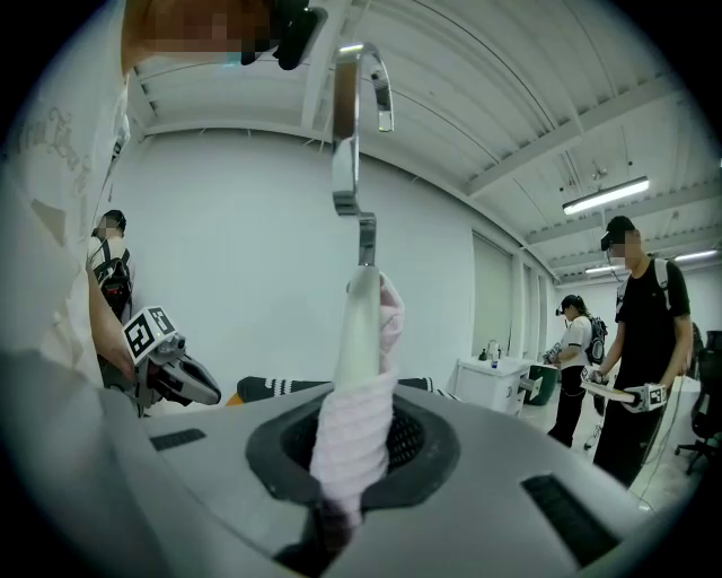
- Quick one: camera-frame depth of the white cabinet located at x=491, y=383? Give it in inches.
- 51.5 in
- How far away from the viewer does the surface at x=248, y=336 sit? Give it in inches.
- 41.9 in
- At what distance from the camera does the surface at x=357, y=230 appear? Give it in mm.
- 1420 mm
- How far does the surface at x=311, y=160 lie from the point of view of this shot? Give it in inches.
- 52.0 in
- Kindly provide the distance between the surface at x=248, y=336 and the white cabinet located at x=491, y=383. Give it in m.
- 2.162 m
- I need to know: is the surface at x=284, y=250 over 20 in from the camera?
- yep
